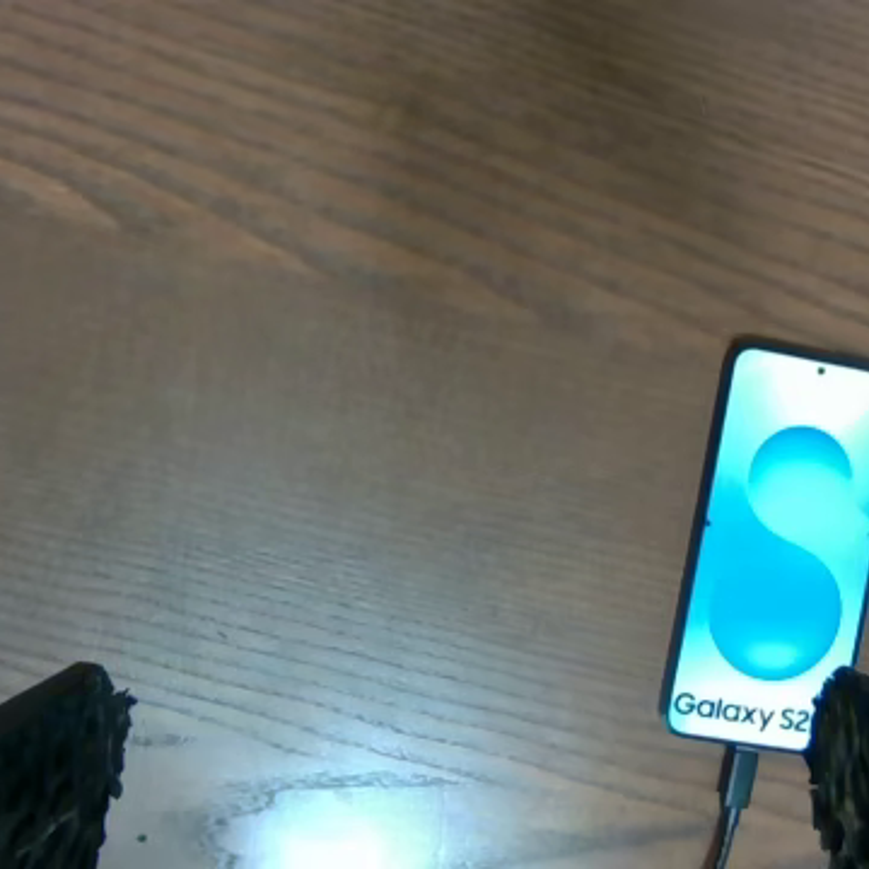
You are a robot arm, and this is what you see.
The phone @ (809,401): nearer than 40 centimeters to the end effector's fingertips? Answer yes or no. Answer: Yes
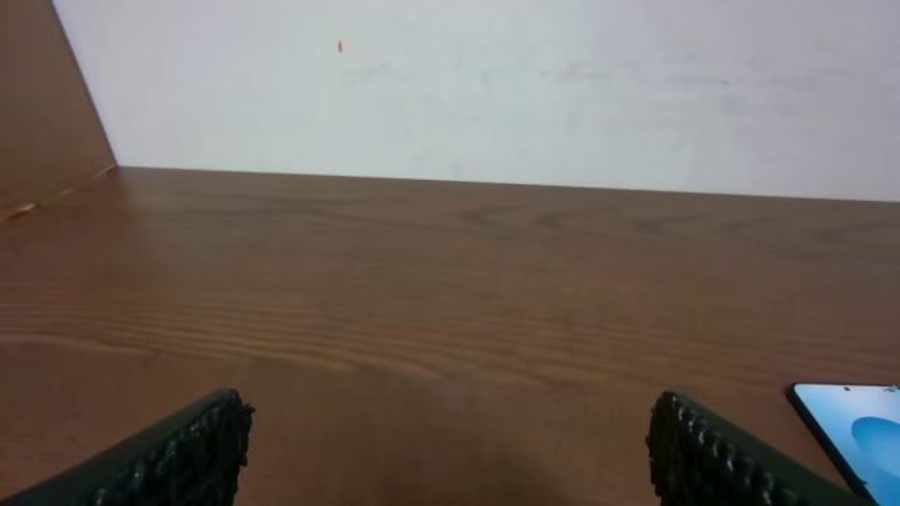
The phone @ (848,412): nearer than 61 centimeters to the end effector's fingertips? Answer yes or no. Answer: Yes
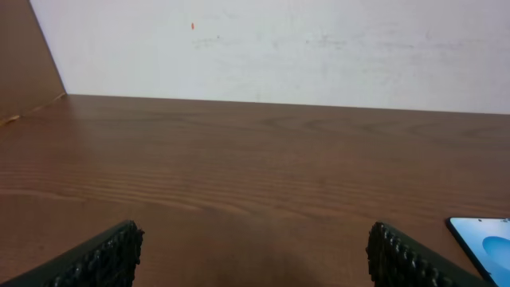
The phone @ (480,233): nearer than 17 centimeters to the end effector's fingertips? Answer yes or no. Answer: No
